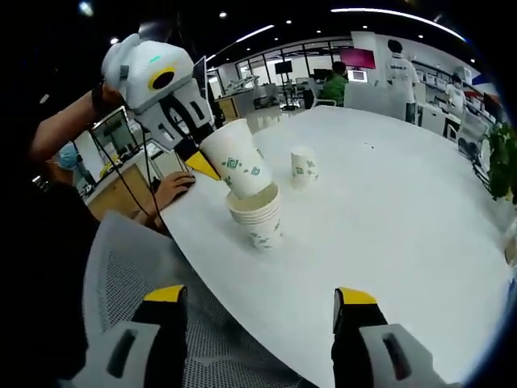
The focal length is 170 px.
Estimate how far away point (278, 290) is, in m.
0.223
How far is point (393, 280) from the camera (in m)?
0.177
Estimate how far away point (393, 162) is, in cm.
37.8
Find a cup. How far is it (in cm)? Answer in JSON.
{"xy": [304, 166], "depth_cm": 33.4}
